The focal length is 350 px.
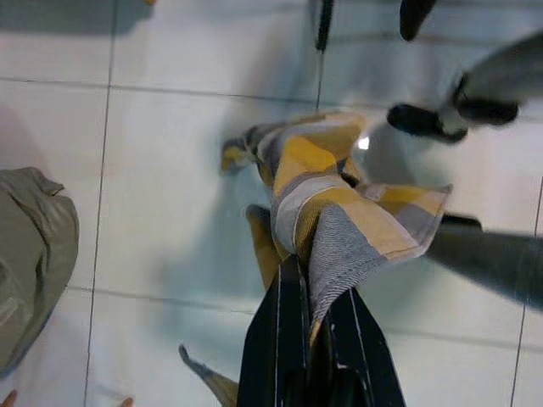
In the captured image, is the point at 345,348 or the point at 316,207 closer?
the point at 345,348

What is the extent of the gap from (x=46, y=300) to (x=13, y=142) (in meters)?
0.452

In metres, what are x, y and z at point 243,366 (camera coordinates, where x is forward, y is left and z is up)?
(0.068, 0.006, -0.033)

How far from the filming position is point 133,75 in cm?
92.6

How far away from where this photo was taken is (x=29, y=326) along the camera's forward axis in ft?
2.808

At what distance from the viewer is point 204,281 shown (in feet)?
3.095

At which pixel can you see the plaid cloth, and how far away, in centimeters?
[339,212], 9.6 centimeters

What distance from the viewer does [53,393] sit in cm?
99.1

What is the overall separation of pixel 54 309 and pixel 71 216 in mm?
282

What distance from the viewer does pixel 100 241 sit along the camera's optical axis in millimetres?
955

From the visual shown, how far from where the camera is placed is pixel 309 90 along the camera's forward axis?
902 millimetres

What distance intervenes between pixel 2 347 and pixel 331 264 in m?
1.014

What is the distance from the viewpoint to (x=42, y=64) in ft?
3.089

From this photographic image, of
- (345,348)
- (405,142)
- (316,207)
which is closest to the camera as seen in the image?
(345,348)

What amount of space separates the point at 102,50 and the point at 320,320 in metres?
1.078

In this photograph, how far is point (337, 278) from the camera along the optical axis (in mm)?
77

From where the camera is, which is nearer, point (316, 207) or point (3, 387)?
point (316, 207)

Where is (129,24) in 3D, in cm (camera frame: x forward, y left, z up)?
(92.3, 39.5, 48.9)
